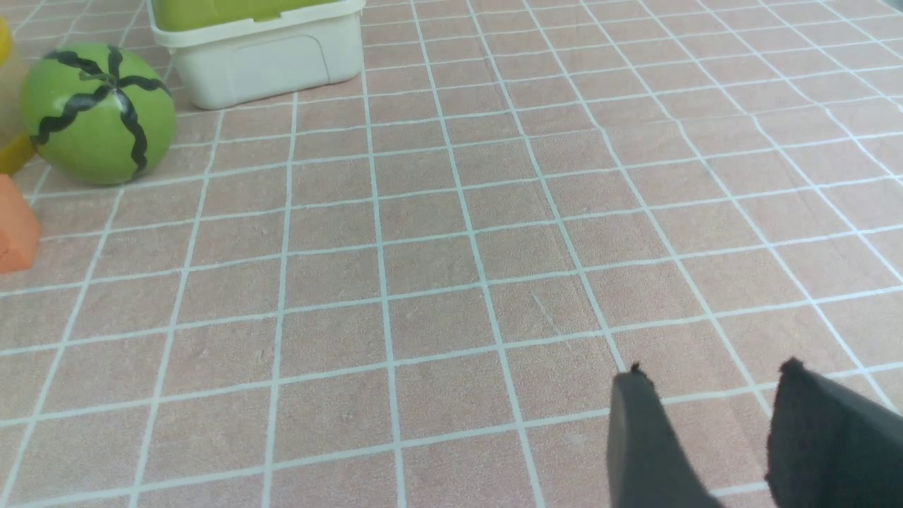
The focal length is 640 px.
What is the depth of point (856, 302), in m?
0.282
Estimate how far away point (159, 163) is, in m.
0.415
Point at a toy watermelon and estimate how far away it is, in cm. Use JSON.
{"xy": [99, 113], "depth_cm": 33.3}
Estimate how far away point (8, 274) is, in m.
0.345
